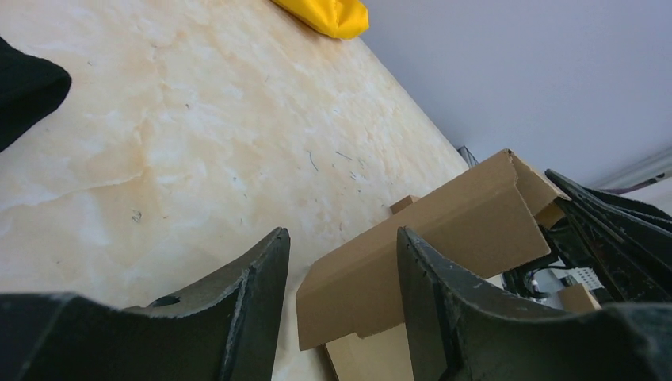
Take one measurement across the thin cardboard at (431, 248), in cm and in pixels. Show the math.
Physical span ≈ 14.1 cm
Opposite edges: (298, 315), (555, 186)
Apparent span = √((555 - 298)² + (315 - 186)²) = 288 px
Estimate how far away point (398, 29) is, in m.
0.66
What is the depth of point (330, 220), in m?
0.26
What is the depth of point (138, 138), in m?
0.17
